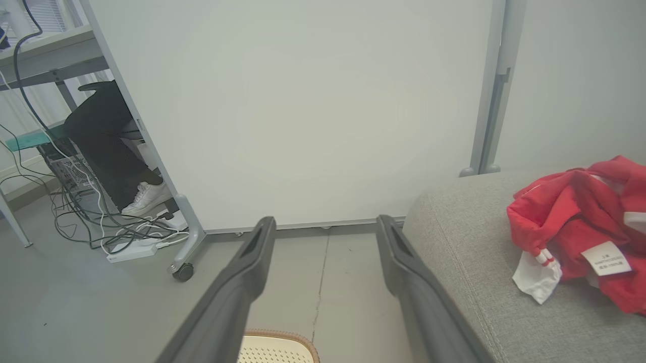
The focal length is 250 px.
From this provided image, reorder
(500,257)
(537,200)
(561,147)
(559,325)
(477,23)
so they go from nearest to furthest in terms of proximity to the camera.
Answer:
(559,325) < (537,200) < (500,257) < (477,23) < (561,147)

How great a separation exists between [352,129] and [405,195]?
0.289 metres

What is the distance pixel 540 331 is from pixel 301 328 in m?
0.549

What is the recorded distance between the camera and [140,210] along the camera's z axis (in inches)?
54.30

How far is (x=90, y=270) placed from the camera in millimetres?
1000

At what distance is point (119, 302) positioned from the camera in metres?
0.830

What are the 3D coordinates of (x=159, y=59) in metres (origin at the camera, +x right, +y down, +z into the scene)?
(-0.442, -0.386, 0.656)

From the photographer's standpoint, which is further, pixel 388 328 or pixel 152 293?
pixel 152 293

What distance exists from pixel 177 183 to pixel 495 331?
0.950 m

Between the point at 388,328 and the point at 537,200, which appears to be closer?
the point at 537,200

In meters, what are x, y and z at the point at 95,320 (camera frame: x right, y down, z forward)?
(-0.737, 0.386, 0.772)

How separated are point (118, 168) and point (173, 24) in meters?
0.999

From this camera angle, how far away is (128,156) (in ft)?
4.323

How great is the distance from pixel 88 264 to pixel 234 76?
1057 mm

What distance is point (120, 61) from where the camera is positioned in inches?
26.16

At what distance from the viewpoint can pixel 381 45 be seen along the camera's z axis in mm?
609

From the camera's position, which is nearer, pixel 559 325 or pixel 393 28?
pixel 559 325

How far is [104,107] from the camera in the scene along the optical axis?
121.5 cm

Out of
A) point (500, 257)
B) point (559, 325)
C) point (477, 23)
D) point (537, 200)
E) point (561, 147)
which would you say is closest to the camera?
point (559, 325)

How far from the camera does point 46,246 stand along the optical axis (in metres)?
1.223

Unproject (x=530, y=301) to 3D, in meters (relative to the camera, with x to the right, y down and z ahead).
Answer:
(0.214, 0.102, 0.247)

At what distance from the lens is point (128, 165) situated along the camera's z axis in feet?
4.312

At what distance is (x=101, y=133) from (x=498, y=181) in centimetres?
164.2
